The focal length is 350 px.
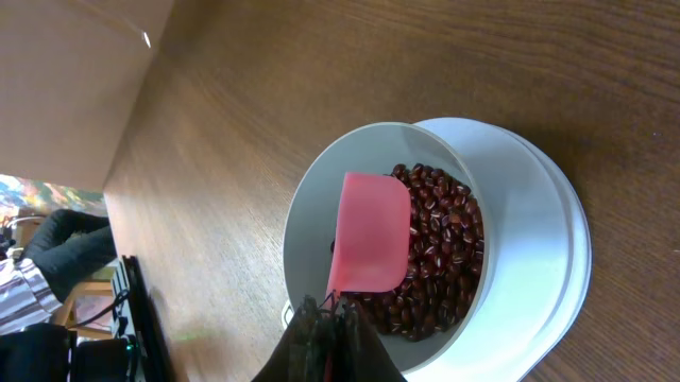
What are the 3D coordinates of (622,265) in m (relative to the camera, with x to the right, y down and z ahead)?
(0.139, 0.037, 0.166)

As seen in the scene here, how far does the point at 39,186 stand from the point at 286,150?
2657 millimetres

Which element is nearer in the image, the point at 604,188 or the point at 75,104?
the point at 604,188

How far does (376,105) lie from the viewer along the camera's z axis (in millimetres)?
295

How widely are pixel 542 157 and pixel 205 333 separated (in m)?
0.397

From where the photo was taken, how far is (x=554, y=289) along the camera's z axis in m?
0.152

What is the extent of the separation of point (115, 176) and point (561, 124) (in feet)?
2.964

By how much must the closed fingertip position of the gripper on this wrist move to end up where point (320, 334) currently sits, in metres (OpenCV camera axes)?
(-0.003, -0.005, -0.023)

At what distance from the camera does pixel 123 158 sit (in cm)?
79.6

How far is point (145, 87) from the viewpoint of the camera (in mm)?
789

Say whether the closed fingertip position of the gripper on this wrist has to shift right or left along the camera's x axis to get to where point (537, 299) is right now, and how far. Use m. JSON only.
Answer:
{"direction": "right", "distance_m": 0.091}

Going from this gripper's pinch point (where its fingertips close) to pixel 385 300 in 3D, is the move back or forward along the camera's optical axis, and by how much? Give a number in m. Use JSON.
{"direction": "forward", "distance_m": 0.098}

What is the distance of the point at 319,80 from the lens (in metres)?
0.356

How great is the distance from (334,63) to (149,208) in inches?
17.99

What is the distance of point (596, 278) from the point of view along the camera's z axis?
17.2 cm

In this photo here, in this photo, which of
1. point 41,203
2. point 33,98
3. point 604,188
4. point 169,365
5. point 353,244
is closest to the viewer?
point 353,244

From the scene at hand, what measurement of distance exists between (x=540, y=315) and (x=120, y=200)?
0.817 meters

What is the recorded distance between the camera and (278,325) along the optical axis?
0.323m

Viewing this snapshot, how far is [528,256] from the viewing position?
159 millimetres

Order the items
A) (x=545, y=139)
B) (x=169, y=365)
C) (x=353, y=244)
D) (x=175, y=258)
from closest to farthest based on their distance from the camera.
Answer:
1. (x=353, y=244)
2. (x=545, y=139)
3. (x=169, y=365)
4. (x=175, y=258)

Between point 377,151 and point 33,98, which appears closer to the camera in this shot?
point 377,151

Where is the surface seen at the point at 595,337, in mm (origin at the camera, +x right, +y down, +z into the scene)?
(127, 72, 167)

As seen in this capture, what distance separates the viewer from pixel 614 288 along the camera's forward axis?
0.166 m

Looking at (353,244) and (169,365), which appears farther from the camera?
(169,365)

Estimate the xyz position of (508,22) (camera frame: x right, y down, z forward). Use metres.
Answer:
(0.115, -0.113, 0.230)

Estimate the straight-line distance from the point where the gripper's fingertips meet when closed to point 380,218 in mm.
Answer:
32

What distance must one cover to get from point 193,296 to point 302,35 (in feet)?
1.149
